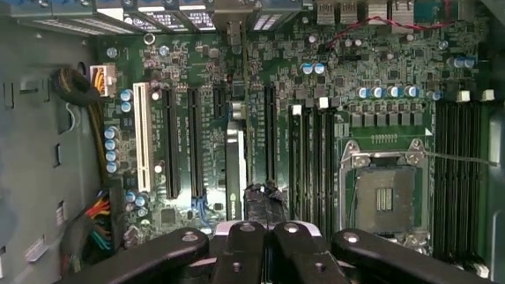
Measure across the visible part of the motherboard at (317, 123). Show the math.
Physical span: about 27.0 cm
Endpoints: (106, 131), (435, 120)
Span in pixels = sqrt((435 - 106)^2 + (131 - 120)^2) = 329 px
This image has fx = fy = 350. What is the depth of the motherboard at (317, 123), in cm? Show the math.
Depth = focal length * physical span / span in pixels = 350 * 27.0 / 329 = 28.7 cm
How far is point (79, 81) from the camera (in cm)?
23.6
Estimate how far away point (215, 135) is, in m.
0.28
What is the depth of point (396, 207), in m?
0.29
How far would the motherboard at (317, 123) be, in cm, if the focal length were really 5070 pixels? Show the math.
Depth = focal length * physical span / span in pixels = 5070 * 27.0 / 329 = 416.1 cm
